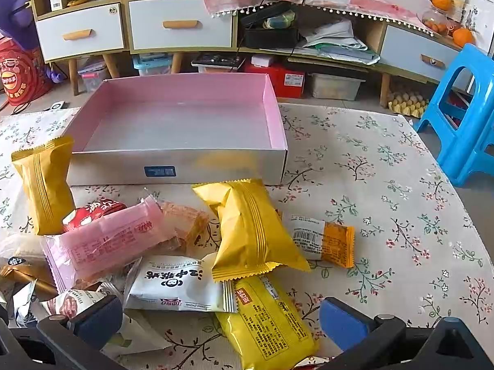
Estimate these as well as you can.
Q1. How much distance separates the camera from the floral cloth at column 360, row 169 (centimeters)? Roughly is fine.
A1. ~34 centimeters

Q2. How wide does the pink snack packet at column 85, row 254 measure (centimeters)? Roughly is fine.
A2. ~4 centimeters

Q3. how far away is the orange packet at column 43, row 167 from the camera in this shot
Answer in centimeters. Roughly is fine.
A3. ~24 centimeters

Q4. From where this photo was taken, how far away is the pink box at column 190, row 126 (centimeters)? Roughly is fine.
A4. ~39 centimeters

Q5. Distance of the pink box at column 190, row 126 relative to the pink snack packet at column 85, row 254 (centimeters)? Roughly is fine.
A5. ~25 centimeters

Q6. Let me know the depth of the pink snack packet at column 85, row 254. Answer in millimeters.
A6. ~198 millimeters

